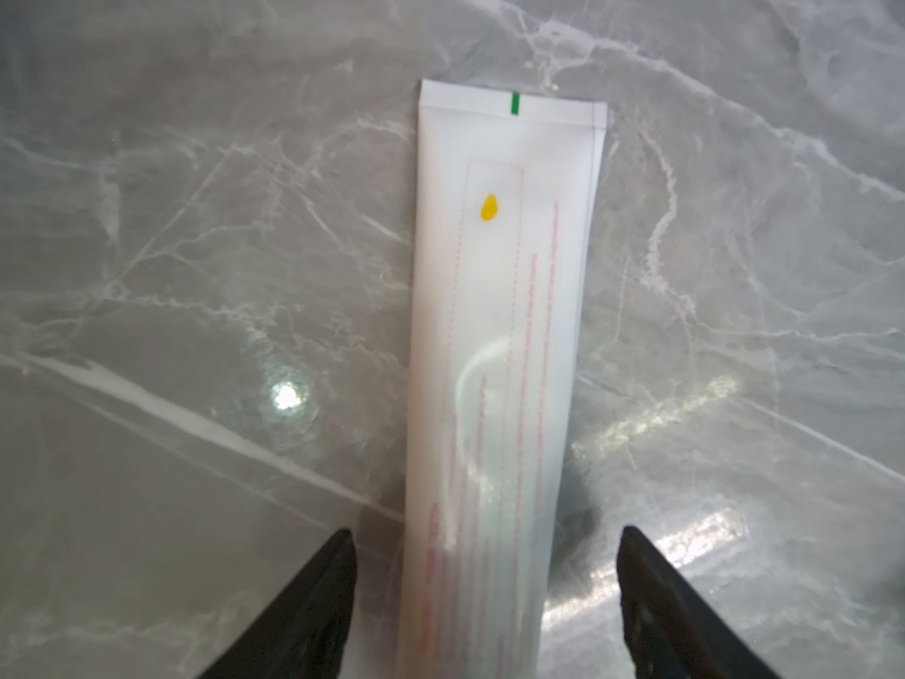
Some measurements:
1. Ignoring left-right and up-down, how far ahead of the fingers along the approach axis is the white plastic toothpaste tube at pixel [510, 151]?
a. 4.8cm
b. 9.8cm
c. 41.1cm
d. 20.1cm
a. 4.8cm
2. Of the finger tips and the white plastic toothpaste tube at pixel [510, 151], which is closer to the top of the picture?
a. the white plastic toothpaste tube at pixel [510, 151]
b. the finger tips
a. the white plastic toothpaste tube at pixel [510, 151]
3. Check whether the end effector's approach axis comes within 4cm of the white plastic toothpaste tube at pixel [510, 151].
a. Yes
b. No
b. No
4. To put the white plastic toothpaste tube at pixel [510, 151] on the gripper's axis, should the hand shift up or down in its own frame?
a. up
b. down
a. up
